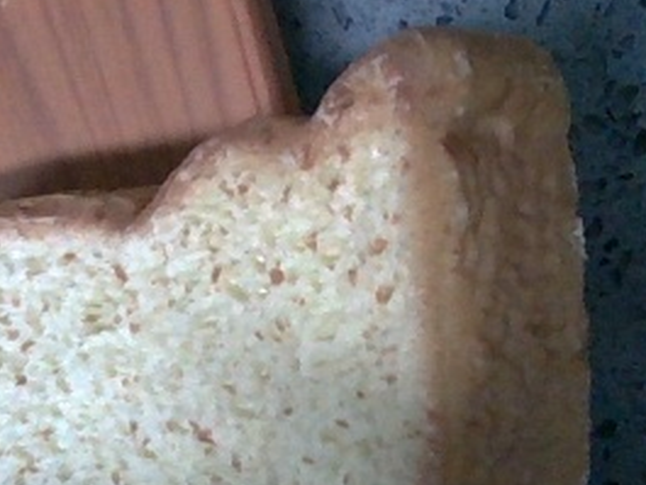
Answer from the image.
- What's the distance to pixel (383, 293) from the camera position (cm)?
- 8.0 centimetres
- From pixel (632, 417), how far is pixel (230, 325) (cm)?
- 5.0 centimetres
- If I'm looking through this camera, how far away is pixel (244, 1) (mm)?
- 119 millimetres
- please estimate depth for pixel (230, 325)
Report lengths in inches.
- 3.7 inches
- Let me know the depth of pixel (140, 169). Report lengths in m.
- 0.131 metres
